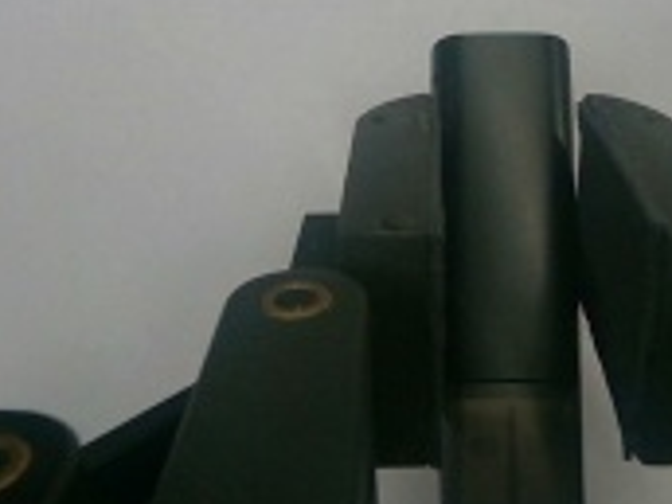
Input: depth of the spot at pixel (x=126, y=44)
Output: 16.5 cm
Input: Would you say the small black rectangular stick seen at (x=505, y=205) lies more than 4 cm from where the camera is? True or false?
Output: true
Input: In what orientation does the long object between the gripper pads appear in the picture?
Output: Upright.
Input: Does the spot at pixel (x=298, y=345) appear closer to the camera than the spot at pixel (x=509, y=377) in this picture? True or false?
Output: true
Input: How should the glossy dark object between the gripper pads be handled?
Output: Grip its sides gently but securely.
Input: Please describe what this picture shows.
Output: A glossy, dark, elongated object is positioned between the pads of a dark mechanical gripper against a plain pale grey background.
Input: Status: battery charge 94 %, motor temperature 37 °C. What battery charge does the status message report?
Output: The reported battery charge is 94 %.
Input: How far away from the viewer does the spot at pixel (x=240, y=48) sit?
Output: 15.9 cm
